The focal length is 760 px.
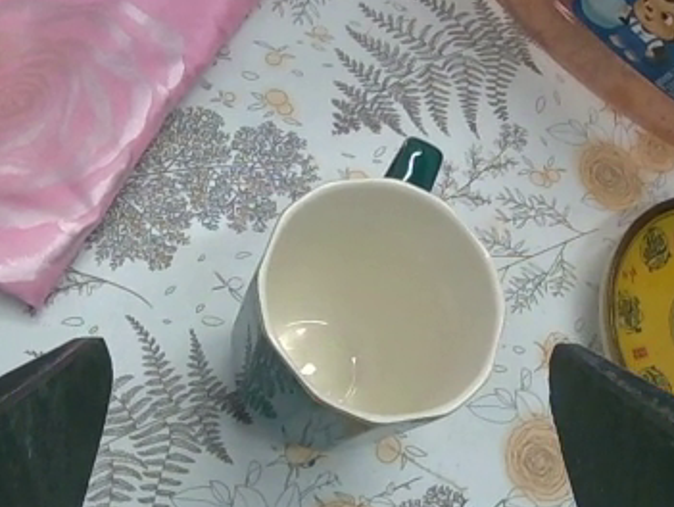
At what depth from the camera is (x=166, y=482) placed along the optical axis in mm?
307

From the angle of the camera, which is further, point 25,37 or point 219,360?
point 25,37

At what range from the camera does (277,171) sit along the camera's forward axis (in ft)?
1.230

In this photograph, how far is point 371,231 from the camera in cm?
26.7

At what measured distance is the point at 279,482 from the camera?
0.319 m

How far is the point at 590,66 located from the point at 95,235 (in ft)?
0.919

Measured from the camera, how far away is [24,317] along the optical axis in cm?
31.6

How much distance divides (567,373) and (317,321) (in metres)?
0.195

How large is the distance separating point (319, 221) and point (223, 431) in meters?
0.117

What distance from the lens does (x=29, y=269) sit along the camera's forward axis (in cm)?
30.8

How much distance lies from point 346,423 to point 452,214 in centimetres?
8.0

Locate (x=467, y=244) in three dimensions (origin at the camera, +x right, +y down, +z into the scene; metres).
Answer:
(0.045, -0.003, 0.258)

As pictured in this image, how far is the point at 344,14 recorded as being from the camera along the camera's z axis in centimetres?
42.3

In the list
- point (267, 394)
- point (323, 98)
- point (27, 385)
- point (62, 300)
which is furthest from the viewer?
point (323, 98)

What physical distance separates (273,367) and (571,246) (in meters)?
0.227

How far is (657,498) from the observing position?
3.95 inches

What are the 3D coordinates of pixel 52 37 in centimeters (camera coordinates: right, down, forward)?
(-13.5, -10.3, 35.9)

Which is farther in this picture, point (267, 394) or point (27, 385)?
point (267, 394)

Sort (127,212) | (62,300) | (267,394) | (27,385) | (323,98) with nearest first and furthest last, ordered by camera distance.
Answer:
1. (27,385)
2. (267,394)
3. (62,300)
4. (127,212)
5. (323,98)

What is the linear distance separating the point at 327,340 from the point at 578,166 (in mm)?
192

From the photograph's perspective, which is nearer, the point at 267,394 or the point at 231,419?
the point at 267,394

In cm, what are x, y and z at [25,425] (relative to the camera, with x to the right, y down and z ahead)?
(-4.6, 2.5, 11.0)

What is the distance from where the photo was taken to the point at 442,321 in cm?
27.2
